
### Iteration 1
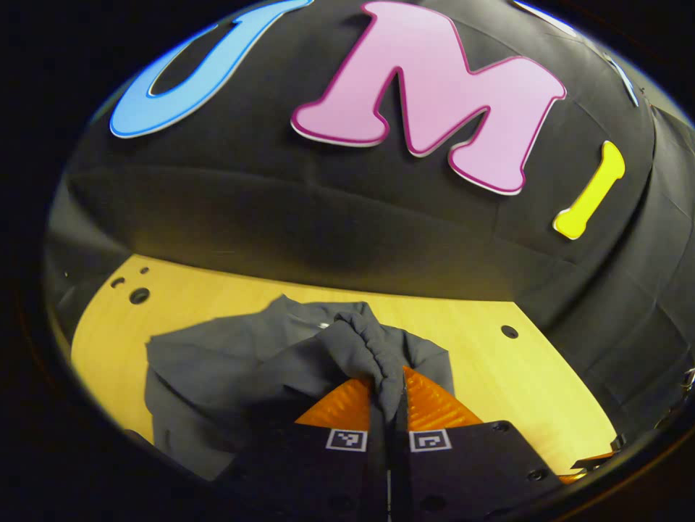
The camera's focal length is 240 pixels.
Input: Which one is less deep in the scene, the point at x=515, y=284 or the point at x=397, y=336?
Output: the point at x=397, y=336
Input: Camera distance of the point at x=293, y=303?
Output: approximately 16.7 inches
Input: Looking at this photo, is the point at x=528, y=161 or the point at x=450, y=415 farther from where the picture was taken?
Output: the point at x=528, y=161
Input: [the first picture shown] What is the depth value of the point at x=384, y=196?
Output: approximately 12.3 inches

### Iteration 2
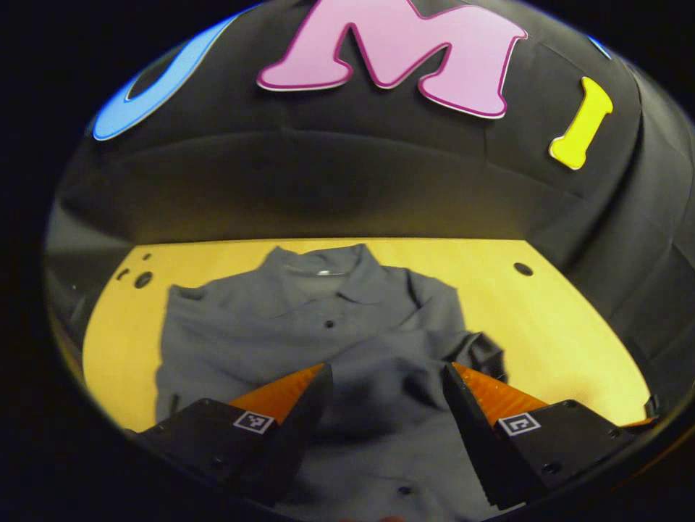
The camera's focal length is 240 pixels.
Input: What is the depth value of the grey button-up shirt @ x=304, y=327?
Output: approximately 12.5 inches
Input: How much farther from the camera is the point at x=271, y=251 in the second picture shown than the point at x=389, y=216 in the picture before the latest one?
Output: 3.6 inches

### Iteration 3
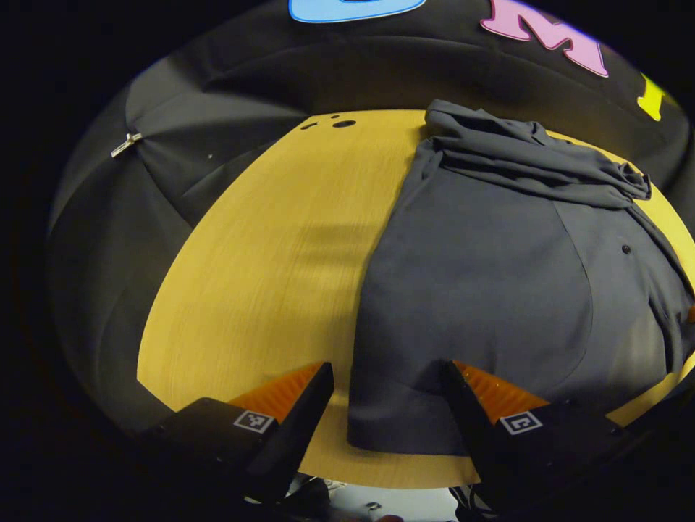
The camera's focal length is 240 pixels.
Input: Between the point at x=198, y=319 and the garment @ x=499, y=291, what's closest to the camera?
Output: the garment @ x=499, y=291
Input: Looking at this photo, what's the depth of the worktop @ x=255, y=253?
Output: approximately 9.3 inches
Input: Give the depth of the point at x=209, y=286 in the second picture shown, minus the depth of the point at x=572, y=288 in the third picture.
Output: 8.5 inches
